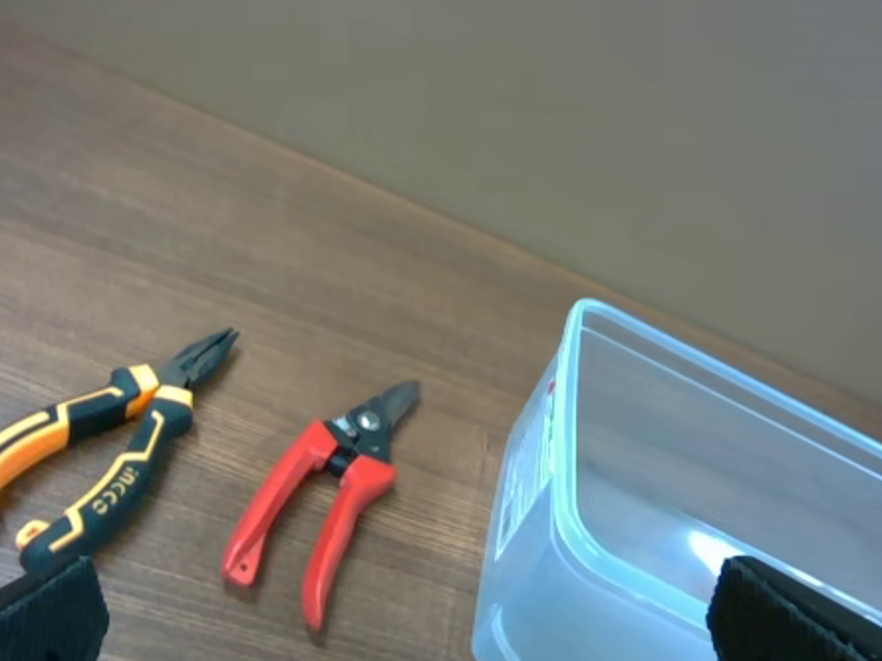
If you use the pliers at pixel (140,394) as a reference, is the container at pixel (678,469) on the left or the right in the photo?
right
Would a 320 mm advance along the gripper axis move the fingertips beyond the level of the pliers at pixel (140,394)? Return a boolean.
true
